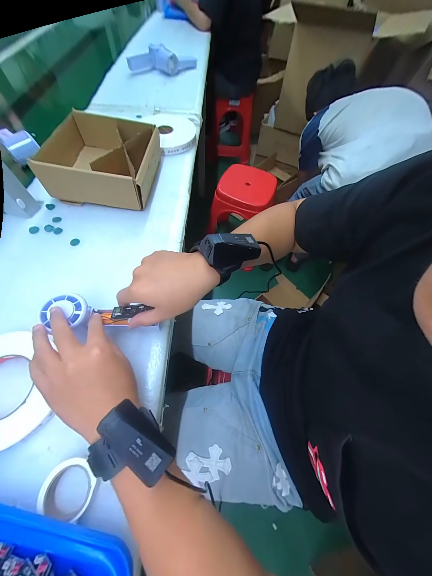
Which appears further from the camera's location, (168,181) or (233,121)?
(233,121)

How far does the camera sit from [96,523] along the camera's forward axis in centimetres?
22.2

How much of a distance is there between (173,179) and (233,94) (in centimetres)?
137.7

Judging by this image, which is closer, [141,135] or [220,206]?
[141,135]

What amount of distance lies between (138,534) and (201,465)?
201mm

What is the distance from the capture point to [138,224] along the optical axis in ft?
1.375

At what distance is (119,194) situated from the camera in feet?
1.300

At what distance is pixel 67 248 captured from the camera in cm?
38.6

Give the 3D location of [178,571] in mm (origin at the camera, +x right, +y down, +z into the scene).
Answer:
(-32, 241, 176)

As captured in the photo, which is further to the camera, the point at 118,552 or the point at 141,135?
the point at 141,135

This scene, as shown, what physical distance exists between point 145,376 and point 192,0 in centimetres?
158.4

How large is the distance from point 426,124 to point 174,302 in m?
0.839

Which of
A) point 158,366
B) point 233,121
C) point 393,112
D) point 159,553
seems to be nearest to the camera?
point 159,553

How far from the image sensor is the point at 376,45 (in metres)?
1.064

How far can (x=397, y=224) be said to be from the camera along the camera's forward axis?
7.81 inches

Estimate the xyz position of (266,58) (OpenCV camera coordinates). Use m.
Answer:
(0.435, -1.963, 1.767)

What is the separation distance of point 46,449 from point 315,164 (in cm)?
128.6

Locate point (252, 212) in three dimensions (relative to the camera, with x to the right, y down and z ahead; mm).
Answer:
(171, -347, 953)

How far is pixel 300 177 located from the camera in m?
1.286

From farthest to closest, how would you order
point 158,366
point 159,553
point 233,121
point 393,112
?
point 233,121 > point 393,112 > point 158,366 > point 159,553

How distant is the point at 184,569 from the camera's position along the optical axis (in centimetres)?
17.7

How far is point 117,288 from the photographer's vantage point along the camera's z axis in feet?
1.217

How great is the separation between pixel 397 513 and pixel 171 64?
3.643ft
